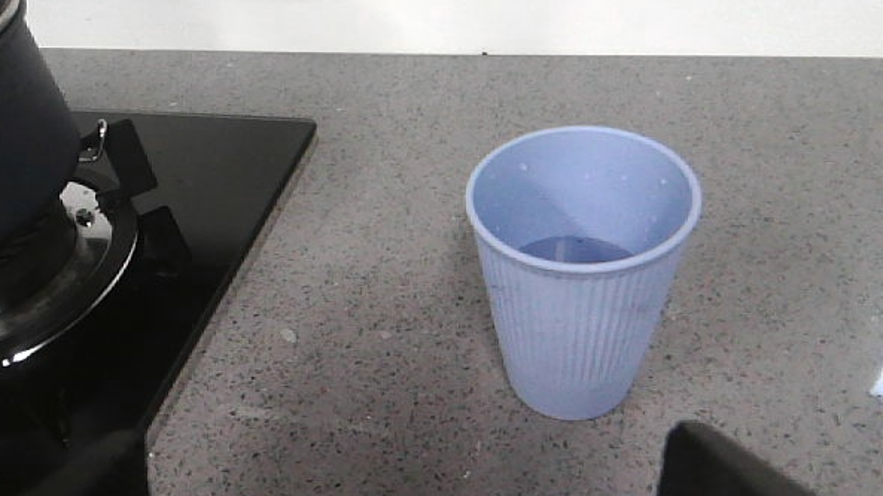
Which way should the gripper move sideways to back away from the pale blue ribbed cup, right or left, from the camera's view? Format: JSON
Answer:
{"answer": "left"}
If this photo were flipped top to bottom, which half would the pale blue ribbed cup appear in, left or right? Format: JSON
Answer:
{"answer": "right"}
